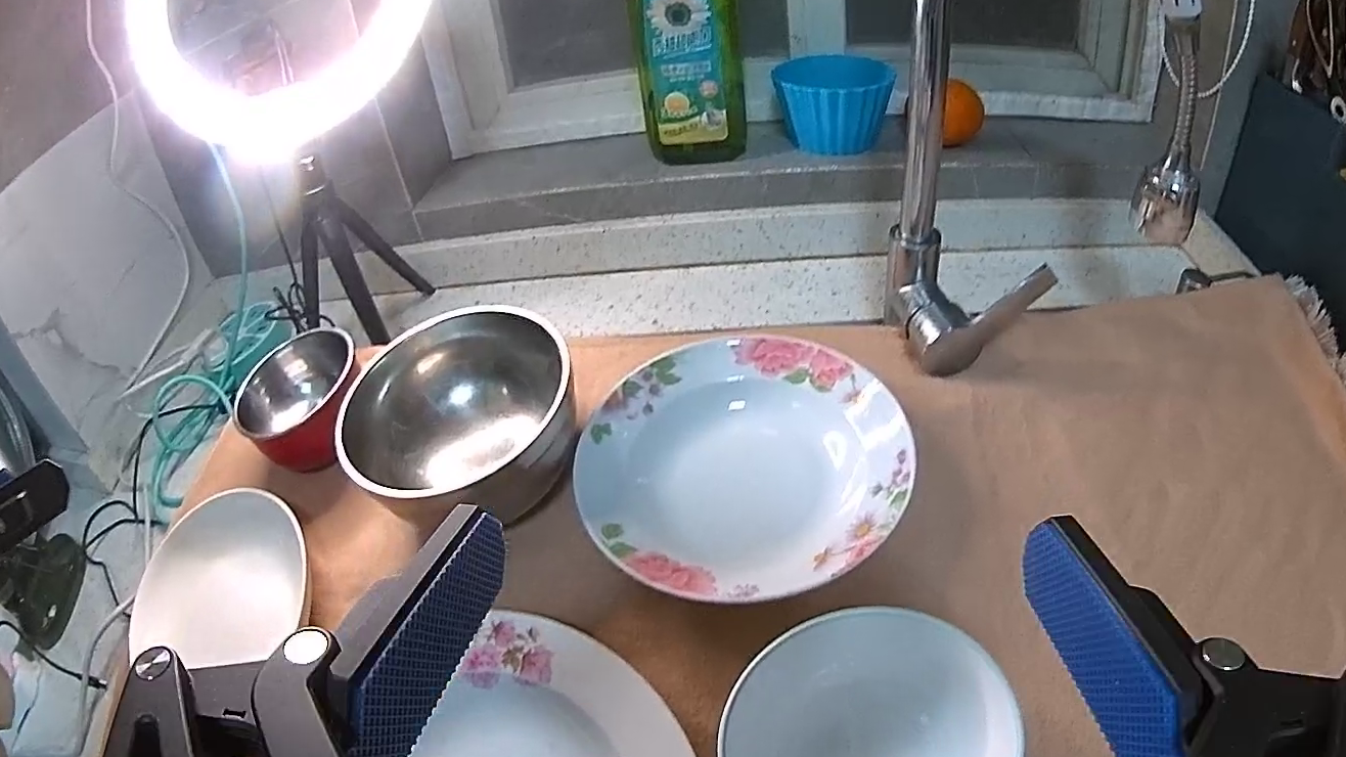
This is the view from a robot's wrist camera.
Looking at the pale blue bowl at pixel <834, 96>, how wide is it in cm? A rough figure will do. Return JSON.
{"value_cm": 9}
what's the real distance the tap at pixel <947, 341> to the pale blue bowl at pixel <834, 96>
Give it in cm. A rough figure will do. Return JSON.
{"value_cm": 24}
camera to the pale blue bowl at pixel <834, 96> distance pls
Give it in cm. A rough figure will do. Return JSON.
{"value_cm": 49}
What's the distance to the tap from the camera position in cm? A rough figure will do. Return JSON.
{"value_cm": 37}
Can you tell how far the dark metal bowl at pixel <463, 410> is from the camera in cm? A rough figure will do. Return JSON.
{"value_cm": 35}
